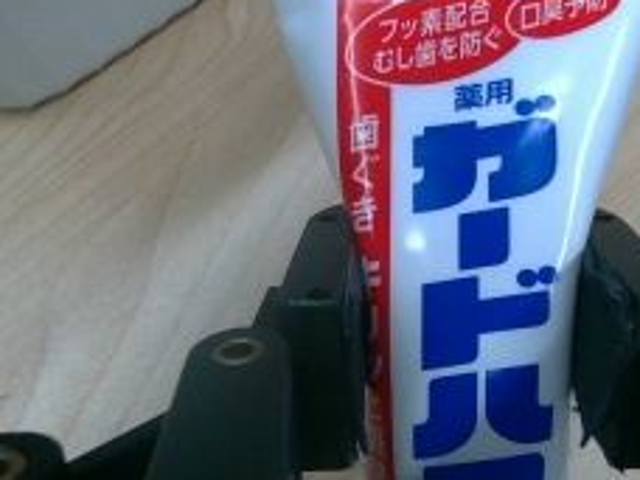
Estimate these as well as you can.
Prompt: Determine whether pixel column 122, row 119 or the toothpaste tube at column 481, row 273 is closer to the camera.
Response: the toothpaste tube at column 481, row 273

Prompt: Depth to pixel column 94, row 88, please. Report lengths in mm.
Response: 194 mm

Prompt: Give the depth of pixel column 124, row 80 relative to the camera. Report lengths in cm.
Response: 19.4 cm

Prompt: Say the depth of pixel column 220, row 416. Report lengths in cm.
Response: 6.5 cm

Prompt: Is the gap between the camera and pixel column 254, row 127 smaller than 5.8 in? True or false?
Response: false

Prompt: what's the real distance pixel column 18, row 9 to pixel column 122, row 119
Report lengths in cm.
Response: 3.6 cm

